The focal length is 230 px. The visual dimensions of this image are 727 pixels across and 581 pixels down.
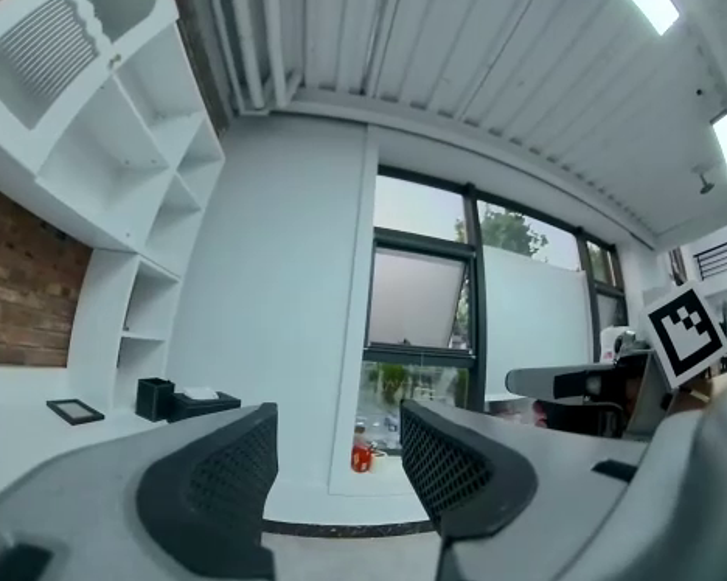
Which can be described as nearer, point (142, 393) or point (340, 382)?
point (142, 393)

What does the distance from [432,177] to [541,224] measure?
1.36 meters

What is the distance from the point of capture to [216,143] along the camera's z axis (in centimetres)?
84.7

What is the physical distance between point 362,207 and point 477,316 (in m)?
1.15

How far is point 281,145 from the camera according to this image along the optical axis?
1.42 meters

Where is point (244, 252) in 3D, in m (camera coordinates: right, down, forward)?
(-0.658, -0.214, 1.192)

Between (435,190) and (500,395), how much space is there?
180.4 cm

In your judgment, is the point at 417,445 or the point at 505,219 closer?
the point at 417,445

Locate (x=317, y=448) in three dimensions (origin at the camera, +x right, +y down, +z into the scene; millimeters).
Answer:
(-214, 802, 1043)

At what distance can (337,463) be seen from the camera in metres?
1.03

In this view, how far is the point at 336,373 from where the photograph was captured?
1155 millimetres

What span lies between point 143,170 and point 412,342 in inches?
69.06

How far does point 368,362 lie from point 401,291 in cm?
56.5

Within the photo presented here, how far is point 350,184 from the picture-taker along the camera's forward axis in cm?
144.9

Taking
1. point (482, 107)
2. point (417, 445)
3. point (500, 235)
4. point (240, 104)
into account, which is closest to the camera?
point (417, 445)

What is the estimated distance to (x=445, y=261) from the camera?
6.089ft

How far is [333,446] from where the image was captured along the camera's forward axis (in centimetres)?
105.5

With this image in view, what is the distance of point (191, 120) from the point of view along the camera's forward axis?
0.65 meters

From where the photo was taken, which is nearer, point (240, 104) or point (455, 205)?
point (240, 104)

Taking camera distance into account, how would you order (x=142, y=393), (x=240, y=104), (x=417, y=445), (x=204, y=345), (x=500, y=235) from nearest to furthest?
(x=417, y=445), (x=142, y=393), (x=204, y=345), (x=240, y=104), (x=500, y=235)

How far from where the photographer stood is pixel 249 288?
1153mm

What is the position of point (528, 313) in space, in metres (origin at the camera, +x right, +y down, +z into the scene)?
(1.453, 0.197, 1.876)

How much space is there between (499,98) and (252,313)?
93.55 inches
